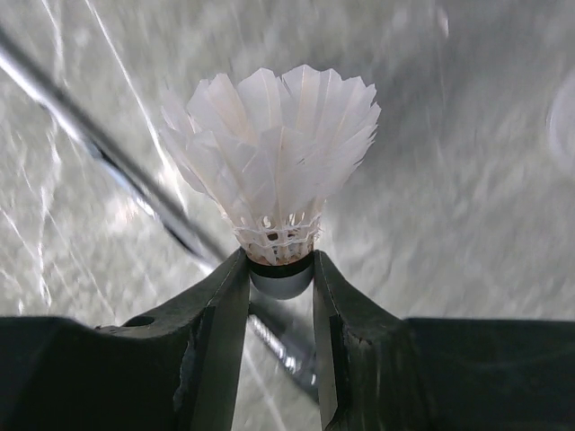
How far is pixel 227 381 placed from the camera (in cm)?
9.0

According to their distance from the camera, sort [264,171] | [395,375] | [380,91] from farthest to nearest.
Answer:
[380,91] → [264,171] → [395,375]

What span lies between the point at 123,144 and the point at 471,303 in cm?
22.1

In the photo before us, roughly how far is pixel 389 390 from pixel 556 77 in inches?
7.83

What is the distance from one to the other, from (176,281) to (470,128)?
187 millimetres

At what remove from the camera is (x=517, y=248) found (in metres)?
0.200

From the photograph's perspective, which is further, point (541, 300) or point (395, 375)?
point (541, 300)

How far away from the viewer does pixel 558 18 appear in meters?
0.162

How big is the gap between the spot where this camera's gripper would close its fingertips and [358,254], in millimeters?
71

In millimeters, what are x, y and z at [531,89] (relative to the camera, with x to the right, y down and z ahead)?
(117, -61, 172)

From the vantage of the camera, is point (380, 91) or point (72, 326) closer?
point (72, 326)

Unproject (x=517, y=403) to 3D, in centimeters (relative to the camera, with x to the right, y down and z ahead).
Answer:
(1.8, 1.6, 2.9)

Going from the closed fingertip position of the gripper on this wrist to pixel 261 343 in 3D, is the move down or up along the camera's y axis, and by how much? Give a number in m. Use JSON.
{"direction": "down", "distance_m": 0.066}

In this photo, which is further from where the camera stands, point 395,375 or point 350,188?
point 350,188

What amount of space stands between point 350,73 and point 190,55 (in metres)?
0.080

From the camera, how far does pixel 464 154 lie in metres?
0.184

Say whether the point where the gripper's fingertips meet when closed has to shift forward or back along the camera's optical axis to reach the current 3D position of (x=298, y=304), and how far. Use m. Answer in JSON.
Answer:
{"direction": "forward", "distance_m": 0.069}

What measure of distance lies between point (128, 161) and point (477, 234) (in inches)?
7.84

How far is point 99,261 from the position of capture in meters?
0.215

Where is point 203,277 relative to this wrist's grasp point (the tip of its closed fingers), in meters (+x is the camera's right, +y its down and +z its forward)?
(-0.050, 0.020, 0.066)

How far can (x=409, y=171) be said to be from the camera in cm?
18.8

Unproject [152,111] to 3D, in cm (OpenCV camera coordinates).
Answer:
(-7.4, -5.3, 18.4)

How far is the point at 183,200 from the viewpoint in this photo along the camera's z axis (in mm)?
199

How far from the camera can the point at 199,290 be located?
0.320 ft

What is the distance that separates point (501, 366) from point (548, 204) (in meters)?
0.201

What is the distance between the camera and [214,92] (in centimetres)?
13.8

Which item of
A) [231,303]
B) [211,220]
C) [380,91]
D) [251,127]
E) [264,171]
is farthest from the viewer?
[211,220]
